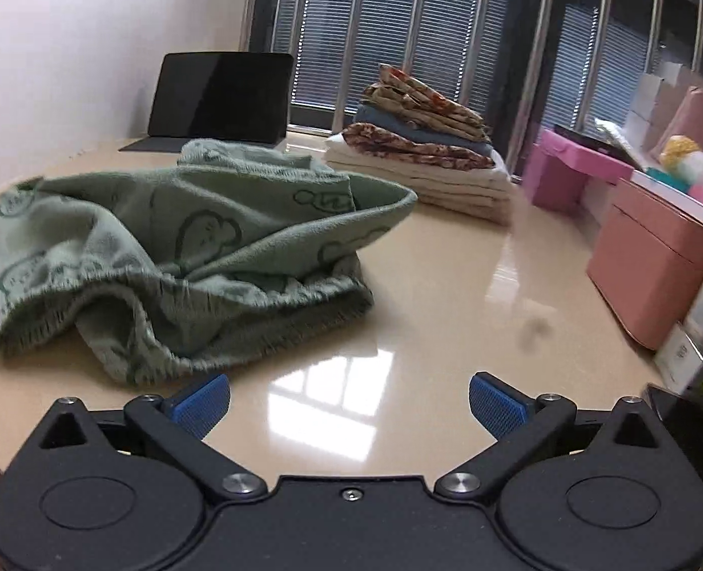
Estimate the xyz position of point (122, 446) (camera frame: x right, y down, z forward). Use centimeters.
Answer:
(-5.6, 3.9, 7.3)

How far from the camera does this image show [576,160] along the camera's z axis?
480 mm

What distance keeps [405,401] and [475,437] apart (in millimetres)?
46

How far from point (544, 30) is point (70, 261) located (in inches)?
33.89

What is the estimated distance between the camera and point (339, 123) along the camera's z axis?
2.623ft

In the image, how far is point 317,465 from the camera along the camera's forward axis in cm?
16.7

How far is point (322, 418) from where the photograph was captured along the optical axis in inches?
7.57

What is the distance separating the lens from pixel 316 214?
274mm

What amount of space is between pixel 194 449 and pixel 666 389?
1.169 ft

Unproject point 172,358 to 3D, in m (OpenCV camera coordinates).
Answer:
(-0.095, 0.039, 0.183)

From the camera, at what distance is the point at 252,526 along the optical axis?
45 mm

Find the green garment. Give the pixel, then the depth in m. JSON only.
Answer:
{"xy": [180, 257], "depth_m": 0.254}

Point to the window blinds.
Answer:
(381,31)

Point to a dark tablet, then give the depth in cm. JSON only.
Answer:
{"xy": [220, 99], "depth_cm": 66.0}

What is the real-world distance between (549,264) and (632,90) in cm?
56.5

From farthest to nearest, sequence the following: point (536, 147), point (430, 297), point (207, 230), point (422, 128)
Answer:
point (536, 147), point (422, 128), point (430, 297), point (207, 230)

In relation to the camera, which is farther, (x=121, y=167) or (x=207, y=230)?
(x=121, y=167)

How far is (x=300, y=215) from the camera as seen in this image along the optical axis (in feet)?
0.89

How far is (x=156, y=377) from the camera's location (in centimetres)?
18.5

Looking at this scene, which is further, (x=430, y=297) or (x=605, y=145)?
(x=605, y=145)
